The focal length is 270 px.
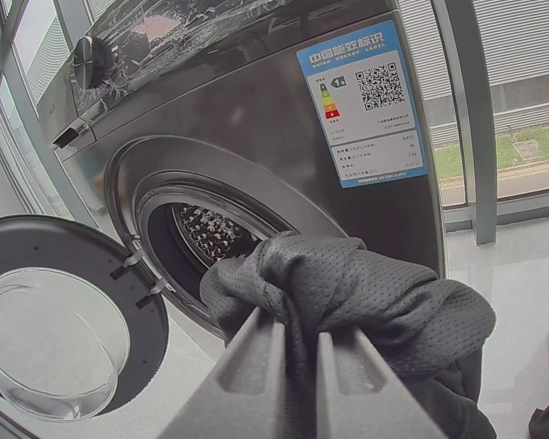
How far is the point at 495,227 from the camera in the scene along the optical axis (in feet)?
2.289

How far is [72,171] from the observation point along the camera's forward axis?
1.393ft

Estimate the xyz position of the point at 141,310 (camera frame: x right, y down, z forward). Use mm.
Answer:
(-254, 186, 497)

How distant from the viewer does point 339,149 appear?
189mm

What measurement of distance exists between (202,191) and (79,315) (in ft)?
1.083

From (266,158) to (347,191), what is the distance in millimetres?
73

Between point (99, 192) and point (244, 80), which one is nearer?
point (244, 80)

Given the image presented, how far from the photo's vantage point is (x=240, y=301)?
4.05 inches

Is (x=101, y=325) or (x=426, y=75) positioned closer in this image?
(x=101, y=325)

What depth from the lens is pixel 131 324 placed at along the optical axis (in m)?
0.494

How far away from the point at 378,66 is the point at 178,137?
0.640 ft

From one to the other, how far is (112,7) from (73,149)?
0.885 ft

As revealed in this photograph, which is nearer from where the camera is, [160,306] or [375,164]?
[375,164]

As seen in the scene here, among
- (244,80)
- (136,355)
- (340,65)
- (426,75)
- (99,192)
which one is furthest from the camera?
(426,75)

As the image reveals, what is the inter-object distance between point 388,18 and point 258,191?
18.7cm

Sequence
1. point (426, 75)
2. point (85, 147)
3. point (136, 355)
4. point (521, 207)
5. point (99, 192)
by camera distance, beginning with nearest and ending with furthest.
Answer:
point (85, 147) → point (99, 192) → point (136, 355) → point (426, 75) → point (521, 207)

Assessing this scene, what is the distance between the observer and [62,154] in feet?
1.348

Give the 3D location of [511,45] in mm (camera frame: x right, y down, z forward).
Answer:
(671, -447, 466)

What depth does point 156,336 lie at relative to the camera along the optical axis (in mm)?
524

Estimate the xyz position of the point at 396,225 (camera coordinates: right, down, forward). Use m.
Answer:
(0.102, 0.008, 0.214)

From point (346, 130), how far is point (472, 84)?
0.575m

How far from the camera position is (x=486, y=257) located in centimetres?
70.9

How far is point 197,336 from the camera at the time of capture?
658 mm
